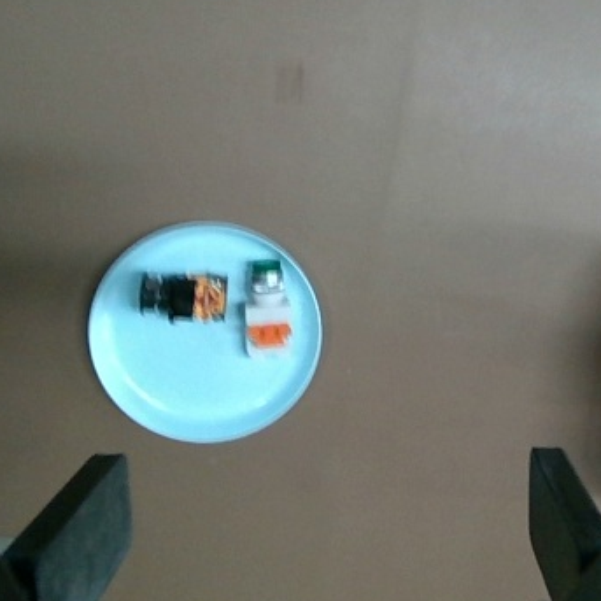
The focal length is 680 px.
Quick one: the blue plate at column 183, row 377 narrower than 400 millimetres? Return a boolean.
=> true
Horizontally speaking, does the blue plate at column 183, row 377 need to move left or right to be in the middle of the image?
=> right
